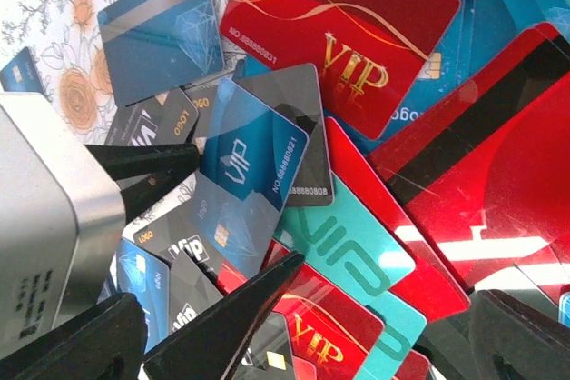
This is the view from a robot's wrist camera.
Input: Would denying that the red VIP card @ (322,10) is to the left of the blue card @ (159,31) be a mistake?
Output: No
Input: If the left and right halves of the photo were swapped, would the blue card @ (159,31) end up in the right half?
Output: Yes
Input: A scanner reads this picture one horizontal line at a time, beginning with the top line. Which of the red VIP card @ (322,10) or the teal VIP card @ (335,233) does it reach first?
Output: The red VIP card
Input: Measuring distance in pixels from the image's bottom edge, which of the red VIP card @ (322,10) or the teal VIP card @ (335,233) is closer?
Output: The teal VIP card
